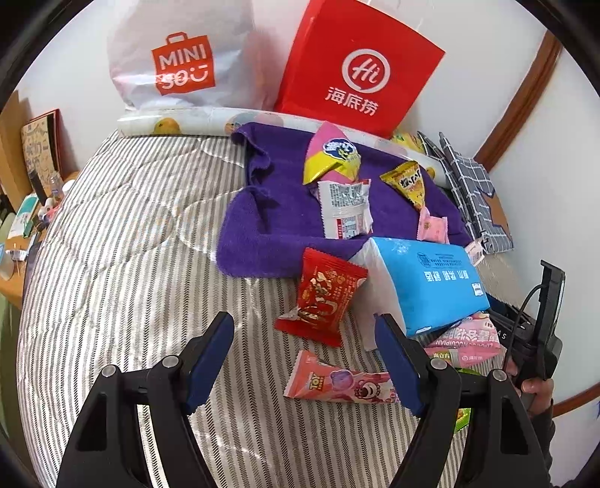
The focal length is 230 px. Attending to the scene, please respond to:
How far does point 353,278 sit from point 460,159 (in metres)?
0.579

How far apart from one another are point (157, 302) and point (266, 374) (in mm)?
101

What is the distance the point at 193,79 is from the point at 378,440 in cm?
46.2

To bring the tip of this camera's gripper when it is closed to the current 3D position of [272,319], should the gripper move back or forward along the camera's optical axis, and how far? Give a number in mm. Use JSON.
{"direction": "forward", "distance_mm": 50}

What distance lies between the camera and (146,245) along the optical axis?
0.177 m

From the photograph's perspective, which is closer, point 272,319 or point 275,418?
point 275,418

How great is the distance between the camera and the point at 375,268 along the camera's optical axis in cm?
18.3

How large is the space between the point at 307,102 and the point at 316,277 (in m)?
0.316

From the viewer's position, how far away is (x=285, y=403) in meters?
0.143

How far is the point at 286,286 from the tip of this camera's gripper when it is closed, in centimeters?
7.3

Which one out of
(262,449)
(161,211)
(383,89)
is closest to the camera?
(262,449)

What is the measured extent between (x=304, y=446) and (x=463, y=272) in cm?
22.2

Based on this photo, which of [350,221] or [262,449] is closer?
[262,449]

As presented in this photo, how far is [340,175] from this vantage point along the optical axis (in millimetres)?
230

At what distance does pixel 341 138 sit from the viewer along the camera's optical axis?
0.790ft

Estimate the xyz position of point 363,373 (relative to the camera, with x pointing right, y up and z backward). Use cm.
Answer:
(4.2, -8.4, -14.6)

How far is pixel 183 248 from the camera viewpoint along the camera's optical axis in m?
0.189

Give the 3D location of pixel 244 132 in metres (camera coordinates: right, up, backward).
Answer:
(-0.076, 0.154, -0.253)

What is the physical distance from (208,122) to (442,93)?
22.60 inches

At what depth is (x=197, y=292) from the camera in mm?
171

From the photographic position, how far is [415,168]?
0.311 meters

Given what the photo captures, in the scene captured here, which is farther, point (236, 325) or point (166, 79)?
point (166, 79)

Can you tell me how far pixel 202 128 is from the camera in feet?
0.885

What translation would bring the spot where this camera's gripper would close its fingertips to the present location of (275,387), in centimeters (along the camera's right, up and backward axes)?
(-2.1, -6.2, -1.8)

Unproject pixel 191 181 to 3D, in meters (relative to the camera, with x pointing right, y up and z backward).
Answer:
(-0.132, 0.086, -0.235)

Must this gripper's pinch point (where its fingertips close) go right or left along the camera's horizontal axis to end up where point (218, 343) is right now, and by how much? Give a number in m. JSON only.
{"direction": "left", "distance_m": 0.037}

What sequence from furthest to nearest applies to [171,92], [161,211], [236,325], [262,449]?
[171,92] > [161,211] > [236,325] > [262,449]
